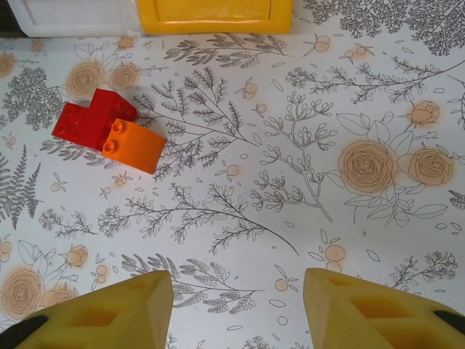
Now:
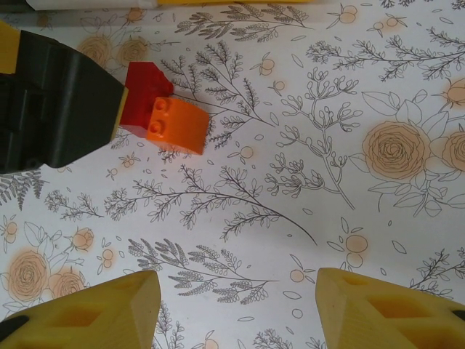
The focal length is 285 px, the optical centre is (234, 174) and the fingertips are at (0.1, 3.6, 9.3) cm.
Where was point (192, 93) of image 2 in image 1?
[181, 115]
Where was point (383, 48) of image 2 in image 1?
[354, 74]
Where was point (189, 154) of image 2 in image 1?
[178, 173]
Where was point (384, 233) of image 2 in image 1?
[360, 243]
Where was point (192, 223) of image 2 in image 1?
[183, 238]
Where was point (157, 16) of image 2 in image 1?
[147, 43]
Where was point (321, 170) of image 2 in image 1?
[301, 186]
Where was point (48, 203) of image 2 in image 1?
[42, 222]
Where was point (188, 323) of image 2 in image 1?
[180, 334]
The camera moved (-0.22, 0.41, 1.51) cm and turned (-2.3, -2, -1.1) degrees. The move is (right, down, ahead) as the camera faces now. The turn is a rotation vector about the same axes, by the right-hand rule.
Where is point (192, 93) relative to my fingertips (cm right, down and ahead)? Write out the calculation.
Match in image 1: (181, 115)
Lens distortion: small
Without the rotation = (181, 115) rotated by (2.3, 2, 1.1) degrees = (192, 102)
Shift in y = 102 − 93 = 9 px, too small to triangulate
Depth ≈ 22.4 cm
Right of the camera = (x − centre x) × depth ÷ focal length = (192 − 234) × 22.4 ÷ 285 = -3.3 cm
Down from the camera = (y − centre y) × depth ÷ focal length = (93 − 174) × 22.4 ÷ 285 = -6.4 cm
From the fingertips = (right, down, depth) − fingertips = (-3.3, -6.4, 22.4) − (0.1, 3.6, 9.3) = (-3.4, -10.0, 13.1) cm
Between the fingers? no
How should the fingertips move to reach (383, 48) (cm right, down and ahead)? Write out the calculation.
Match in image 1: (354, 74)
Lens distortion: small
Without the rotation = (354, 74) rotated by (2.3, 2, 1.1) degrees = (370, 62)
Shift in y = 62 − 48 = 14 px
Pixels from centre = 62 − 174 = -112 px
Depth = (focal length × move down − pixels from centre × move ahead) ÷ shift = (285 × 0.41 − (-112) × 1.51) ÷ 14 = (116.85 − (-169.12)) ÷ 14 = 285.97 ÷ 14 = 20.4 cm
Right of the camera ≈ 10.9 cm
Down from the camera ≈ -9.1 cm
From the fingertips = (right, down, depth) − fingertips = (10.9, -9.1, 20.4) − (0.1, 3.6, 9.3) = (10.8, -12.7, 11.1) cm
Between the fingers? no
